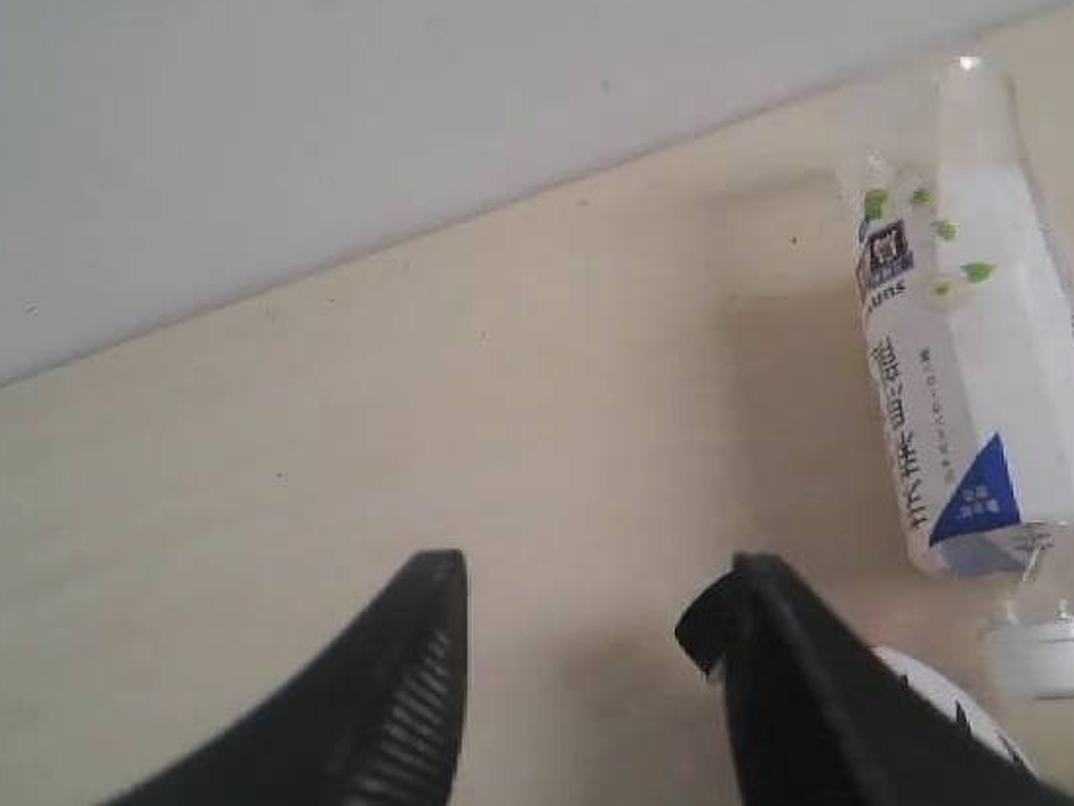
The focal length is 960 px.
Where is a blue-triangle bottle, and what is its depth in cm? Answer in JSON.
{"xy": [992, 388], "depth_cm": 27.2}
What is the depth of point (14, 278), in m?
0.380
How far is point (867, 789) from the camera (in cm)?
7.0
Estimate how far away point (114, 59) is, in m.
0.312
